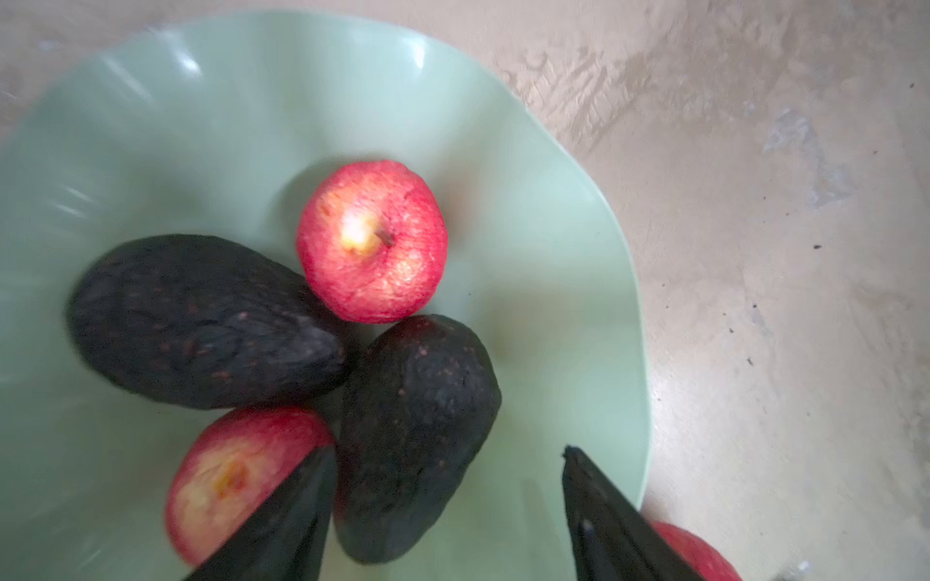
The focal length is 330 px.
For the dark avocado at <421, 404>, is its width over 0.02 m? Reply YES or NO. YES
